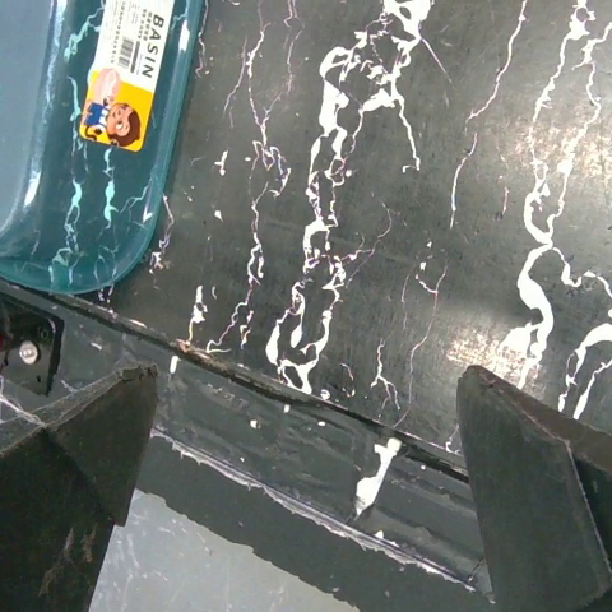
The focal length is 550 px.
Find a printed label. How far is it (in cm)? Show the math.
Position in the image: (121, 107)
Edge pixels: (93, 63), (157, 76)
Span in the image = √((157 − 93)² + (76 − 63)²) = 65 px
Actual span ≈ 4.3 cm
Depth = focal length × actual span / span in the image = 550 × 4.3 / 65 = 36.4 cm
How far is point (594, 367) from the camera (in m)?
0.300
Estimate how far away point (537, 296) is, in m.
0.307
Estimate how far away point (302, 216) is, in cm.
35.5
